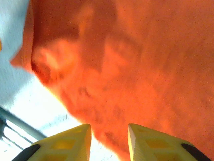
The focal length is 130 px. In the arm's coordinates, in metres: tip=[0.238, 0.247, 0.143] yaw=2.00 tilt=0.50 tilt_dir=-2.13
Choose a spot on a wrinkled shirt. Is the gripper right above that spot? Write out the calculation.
Wrinkled shirt: at (150, 50)
Where the gripper would land: (131, 100)
Error right in the picture ≈ 0.030 m
Error up in the picture ≈ 0.077 m
Picture right, in the arm's axes = (cos(yaw), sin(yaw)) = (cos(2.00), sin(2.00)) = (-0.416, 0.909)
Picture up, in the arm's axes = (-sin(yaw), cos(yaw)) = (-0.909, -0.416)
Move = error right * picture right + error up * picture up = 0.030 * (-0.416, 0.909) + 0.077 * (-0.909, -0.416) = (-0.082, -0.005) m
Target = tip + move = (0.238, 0.247) + (-0.082, -0.005) = (0.156, 0.242) m
Length of the move = sqrt((-0.082)^2 + (-0.005)^2) = 0.082 m
Lined up (within 0.02 m)? 0.082 >= 0.02, so no
